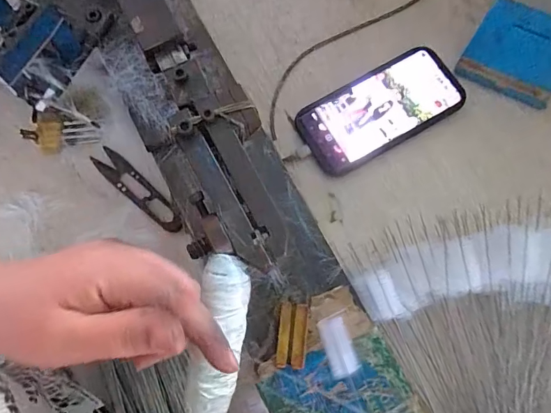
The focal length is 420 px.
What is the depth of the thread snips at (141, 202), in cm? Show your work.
Opposite edges: (103, 149), (182, 226)
Actual size parallel to the image plane ≈ 10.9 cm
Apparent size = √((182 − 103)² + (226 − 149)²) = 110 px
Depth = focal length × actual size / apparent size = 420 × 10.9 / 110 = 41.6 cm
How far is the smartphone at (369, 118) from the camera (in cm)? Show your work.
Opposite edges: (309, 150), (451, 71)
Actual size parallel to the image plane ≈ 16.7 cm
Apparent size = √((451 − 309)² + (150 − 71)²) = 162 px
Depth = focal length × actual size / apparent size = 420 × 16.7 / 162 = 43.3 cm
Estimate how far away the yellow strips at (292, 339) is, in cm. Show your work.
Opposite edges: (298, 303), (293, 369)
Actual size parallel to the image plane ≈ 5.2 cm
Apparent size = √((298 − 293)² + (369 − 303)²) = 66 px
Depth = focal length × actual size / apparent size = 420 × 5.2 / 66 = 33.1 cm
